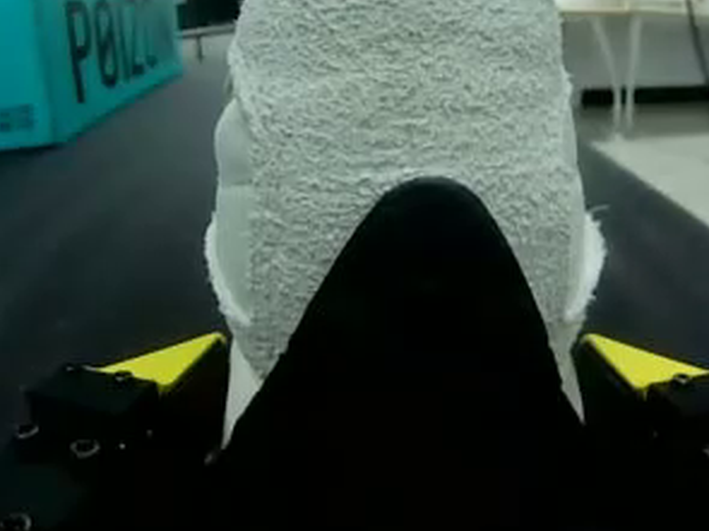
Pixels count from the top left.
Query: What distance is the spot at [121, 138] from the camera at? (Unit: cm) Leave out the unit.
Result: 40.9
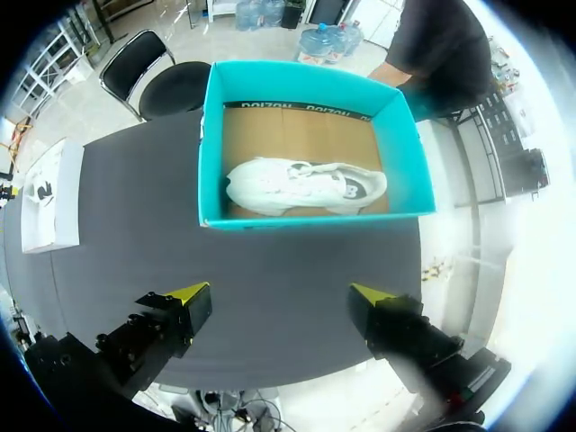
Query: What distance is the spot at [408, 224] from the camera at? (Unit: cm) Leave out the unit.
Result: 44.1
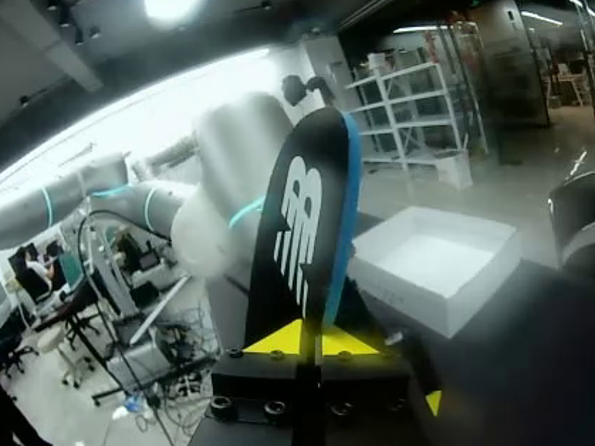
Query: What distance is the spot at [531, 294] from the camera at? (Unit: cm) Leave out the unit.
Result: 46.7
